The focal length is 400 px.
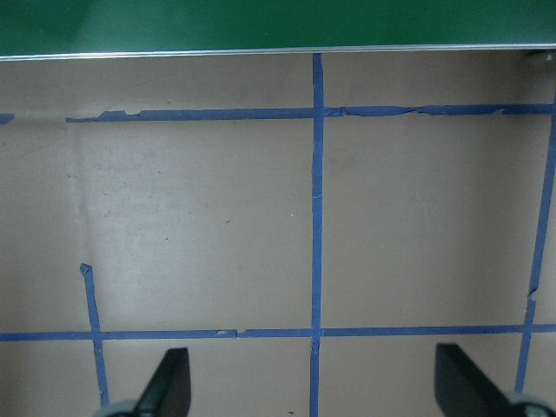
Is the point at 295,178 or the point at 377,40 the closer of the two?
the point at 377,40

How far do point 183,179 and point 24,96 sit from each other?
0.17 meters

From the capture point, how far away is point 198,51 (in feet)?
1.11

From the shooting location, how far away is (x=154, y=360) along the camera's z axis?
0.46m

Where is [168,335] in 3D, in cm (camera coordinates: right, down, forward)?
(-12.7, 14.4, 45.3)

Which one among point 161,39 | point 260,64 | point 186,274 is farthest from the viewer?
point 186,274

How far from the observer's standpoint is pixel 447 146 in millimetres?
408

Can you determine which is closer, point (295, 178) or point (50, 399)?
point (295, 178)

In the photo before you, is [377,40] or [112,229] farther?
[112,229]

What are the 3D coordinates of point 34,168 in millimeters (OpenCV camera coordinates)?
(-254, -40, 411)

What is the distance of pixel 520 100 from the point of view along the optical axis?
1.305 feet

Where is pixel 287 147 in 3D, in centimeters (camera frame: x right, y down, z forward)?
(0.6, -6.2, 40.7)

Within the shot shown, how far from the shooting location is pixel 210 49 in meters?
0.34

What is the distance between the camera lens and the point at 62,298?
1.453ft

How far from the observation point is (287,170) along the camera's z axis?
413 mm

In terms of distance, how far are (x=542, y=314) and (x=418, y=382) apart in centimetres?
15.9

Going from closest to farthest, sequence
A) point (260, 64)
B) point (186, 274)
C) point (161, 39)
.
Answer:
point (161, 39) → point (260, 64) → point (186, 274)

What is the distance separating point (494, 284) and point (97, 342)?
449mm

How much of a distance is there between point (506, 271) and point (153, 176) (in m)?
0.39

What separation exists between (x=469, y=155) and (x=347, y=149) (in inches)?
4.94

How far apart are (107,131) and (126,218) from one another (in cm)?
9.1

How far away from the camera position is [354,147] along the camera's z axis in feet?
1.34

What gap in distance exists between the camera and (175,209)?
421mm
